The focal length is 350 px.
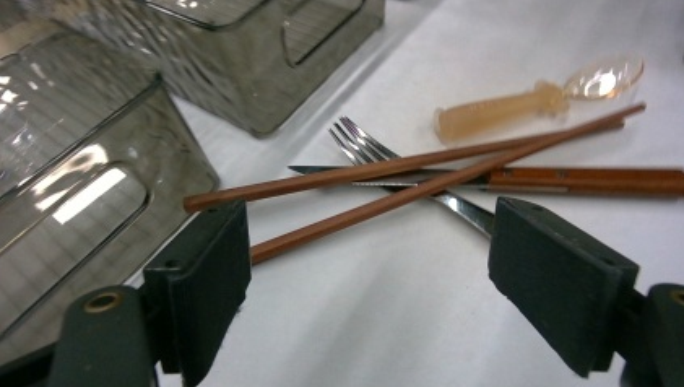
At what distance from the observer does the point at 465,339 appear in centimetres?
15.1

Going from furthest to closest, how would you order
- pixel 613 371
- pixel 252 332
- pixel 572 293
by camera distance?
1. pixel 252 332
2. pixel 613 371
3. pixel 572 293

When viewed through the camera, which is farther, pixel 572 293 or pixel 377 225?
pixel 377 225

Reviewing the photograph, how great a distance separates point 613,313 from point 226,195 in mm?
161

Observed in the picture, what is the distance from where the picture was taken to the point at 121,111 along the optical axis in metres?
0.134

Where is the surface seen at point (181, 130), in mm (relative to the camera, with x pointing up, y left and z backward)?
(29, 74, -163)

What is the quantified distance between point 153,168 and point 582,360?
6.56 inches

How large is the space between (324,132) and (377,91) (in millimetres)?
49

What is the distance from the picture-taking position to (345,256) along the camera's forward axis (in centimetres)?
17.6

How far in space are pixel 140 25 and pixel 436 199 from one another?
194 millimetres

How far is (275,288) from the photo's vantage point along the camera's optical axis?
17.0cm

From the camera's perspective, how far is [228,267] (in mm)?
82

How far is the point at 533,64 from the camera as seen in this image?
0.243 metres

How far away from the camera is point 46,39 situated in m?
0.200

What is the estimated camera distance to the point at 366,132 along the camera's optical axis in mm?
215

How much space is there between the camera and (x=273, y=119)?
0.219 meters

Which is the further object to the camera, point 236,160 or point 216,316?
point 236,160

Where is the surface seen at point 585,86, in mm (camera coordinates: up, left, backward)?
(69, -157, -225)

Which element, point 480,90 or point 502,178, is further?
point 480,90

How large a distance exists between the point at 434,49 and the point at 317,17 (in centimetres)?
9.8

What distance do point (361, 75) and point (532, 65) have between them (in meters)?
0.118

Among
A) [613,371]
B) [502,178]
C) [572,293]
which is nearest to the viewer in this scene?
[572,293]

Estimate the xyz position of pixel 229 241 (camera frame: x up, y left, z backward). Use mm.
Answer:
(-11, 26, -83)
